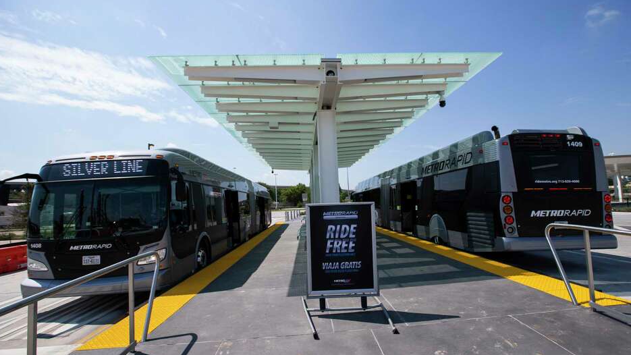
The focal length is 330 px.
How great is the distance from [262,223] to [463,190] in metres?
14.3

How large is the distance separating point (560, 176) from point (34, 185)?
415 inches

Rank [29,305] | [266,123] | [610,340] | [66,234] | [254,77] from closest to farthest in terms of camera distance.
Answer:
[29,305] < [610,340] < [66,234] < [254,77] < [266,123]

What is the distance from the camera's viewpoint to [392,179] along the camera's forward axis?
1529 cm

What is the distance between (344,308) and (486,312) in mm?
1823

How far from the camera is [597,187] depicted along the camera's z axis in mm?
6973

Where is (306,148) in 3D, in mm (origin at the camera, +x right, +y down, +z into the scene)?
(-494, -1534, 17484)

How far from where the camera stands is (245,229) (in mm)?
14361

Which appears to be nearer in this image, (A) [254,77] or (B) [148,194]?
(B) [148,194]

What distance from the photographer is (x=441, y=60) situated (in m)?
8.39

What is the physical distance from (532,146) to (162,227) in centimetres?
778

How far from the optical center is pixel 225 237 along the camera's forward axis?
419 inches

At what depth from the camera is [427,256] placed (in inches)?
322

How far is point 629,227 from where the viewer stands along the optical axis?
15.1m

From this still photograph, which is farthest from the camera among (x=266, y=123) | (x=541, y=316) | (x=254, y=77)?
(x=266, y=123)

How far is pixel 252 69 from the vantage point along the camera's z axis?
8.01m

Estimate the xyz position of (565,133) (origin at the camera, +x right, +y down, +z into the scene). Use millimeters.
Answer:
(5560, -982, 7207)

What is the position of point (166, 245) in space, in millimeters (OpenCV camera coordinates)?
(-2758, 1255, 6095)

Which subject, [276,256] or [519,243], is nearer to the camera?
[519,243]

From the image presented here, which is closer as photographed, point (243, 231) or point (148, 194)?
point (148, 194)

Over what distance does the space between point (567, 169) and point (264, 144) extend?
11932mm

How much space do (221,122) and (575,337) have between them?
1201 cm

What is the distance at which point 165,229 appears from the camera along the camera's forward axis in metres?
6.09
